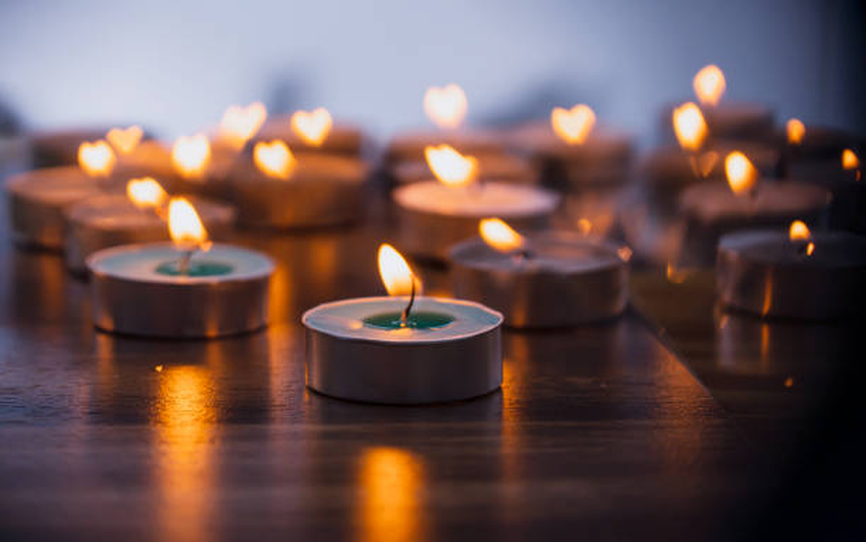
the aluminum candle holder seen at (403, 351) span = 36 millimeters
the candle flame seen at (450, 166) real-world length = 14 millimeters
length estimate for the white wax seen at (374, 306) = 39 millimeters
